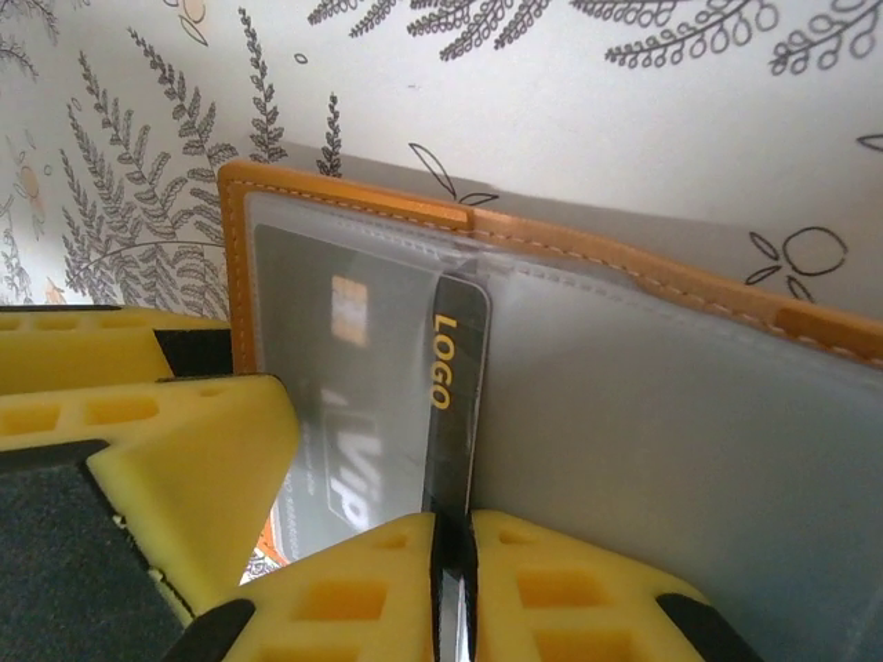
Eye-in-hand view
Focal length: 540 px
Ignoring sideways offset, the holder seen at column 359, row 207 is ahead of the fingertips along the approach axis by 2.3 cm.
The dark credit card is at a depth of 8.5 cm.
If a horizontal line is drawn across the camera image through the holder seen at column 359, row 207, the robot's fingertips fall below it.
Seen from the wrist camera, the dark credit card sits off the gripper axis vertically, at 3.0 cm up.
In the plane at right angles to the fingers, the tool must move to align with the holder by 1.6 cm to the left and 5.2 cm up.
